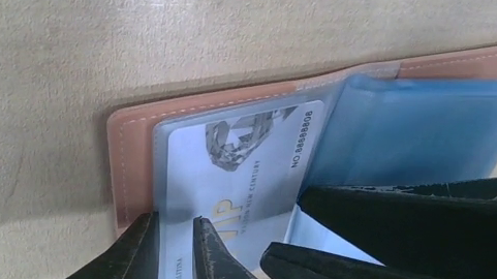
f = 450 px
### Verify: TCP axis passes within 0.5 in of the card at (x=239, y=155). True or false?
False.

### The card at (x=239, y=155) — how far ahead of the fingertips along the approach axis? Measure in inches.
About 0.6 in.

